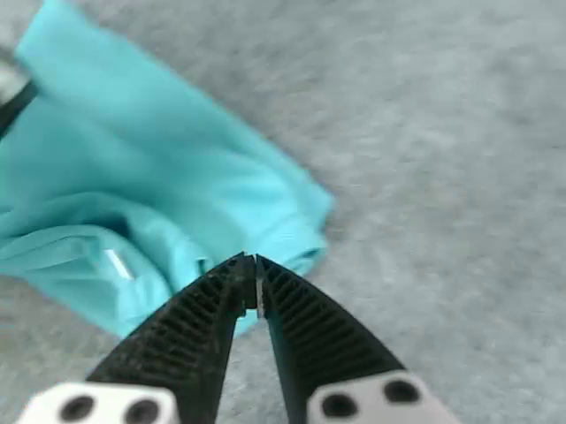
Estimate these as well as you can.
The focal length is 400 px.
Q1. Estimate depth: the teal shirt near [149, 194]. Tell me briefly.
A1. 22 cm from the camera.

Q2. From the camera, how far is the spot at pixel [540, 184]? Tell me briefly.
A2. Looks like 24 cm.

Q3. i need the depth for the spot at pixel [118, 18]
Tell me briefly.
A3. 20 cm.

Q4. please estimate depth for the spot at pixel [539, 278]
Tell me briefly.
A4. Depth: 26 cm.

